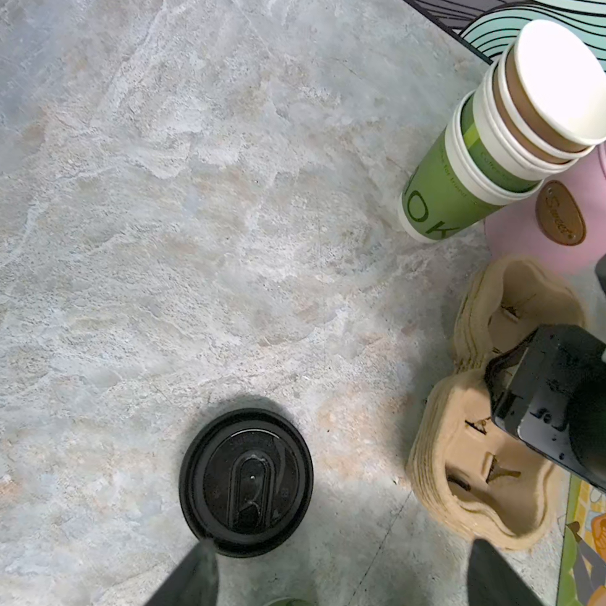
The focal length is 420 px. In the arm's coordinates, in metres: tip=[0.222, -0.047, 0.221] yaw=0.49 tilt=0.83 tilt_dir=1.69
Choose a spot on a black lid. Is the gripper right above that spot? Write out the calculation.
Black lid: pixel (246, 479)
Where the gripper would land: (228, 493)
Offset right in the image ~ 0.011 m
Offset up in the image ~ 0.008 m
Image right, in the arm's axes = (cos(yaw), sin(yaw)) = (cos(0.49), sin(0.49)) = (0.882, 0.471)
Image up, in the arm's axes = (-sin(yaw), cos(yaw)) = (-0.471, 0.882)
Move = offset right * image right + offset up * image up = 0.011 * (0.882, 0.471) + 0.008 * (-0.471, 0.882) = (0.006, 0.012) m
Goal = tip + move = (0.222, -0.047) + (0.006, 0.012) = (0.228, -0.035) m
Length of the move = sqrt(0.006**2 + 0.012**2) = 0.013 m
Lined up (within 0.02 m)? 0.013 < 0.02, so yes
